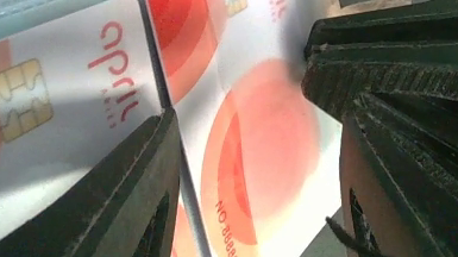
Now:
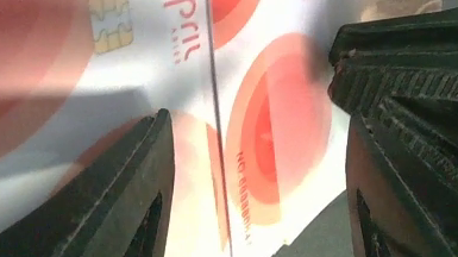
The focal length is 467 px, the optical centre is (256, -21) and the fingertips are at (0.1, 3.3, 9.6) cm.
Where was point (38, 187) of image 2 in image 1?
out of view
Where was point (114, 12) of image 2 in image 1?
[25, 87]
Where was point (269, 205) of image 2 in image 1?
[255, 246]
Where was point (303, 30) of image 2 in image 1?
[275, 54]
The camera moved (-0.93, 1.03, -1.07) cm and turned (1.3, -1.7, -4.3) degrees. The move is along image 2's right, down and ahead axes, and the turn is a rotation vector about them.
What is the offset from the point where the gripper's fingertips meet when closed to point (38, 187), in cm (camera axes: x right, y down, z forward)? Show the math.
In image 1: out of view, so can't triangulate
Depth ≈ 8.0 cm
Right of the camera = (x - centre x) * depth / focal length = (38 - 256) * 8.0 / 467 = -3.7 cm
Down from the camera = (y - centre y) * depth / focal length = (187 - (-21)) * 8.0 / 467 = 3.6 cm
Offset = (right, down, depth) - fingertips = (-3.7, 3.6, 8.0) - (0.1, 3.3, 9.6) = (-3.8, 0.3, -1.6) cm
Would closing now pinch that exact spot? maybe
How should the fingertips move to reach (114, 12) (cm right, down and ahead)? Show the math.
In image 1: (25, 87)
Lens distortion: small
With the camera's turn undone = (25, 87) rotated by (-1.3, 1.7, 4.3) degrees = (33, 80)
Disparity in x = 33 - 114 = -81 px
Pixels from centre = 33 - 256 = -223 px
Depth = (focal length * move right - pixels from centre * move ahead) / disparity = (467 * (-0.93) - (-223) * (-1.07)) / (-81) = (-434.31 - 238.61) / (-81) = -672.92 / (-81) = 8.3 cm
Right of the camera = (x - centre x) * depth / focal length = (114 - 256) * 8.3 / 467 = -2.5 cm
Down from the camera = (y - centre y) * depth / focal length = (12 - (-21)) * 8.3 / 467 = 0.6 cm
Offset = (right, down, depth) - fingertips = (-2.5, 0.6, 8.3) - (0.1, 3.3, 9.6) = (-2.6, -2.7, -1.3) cm
Would closing now pinch that exact spot? no
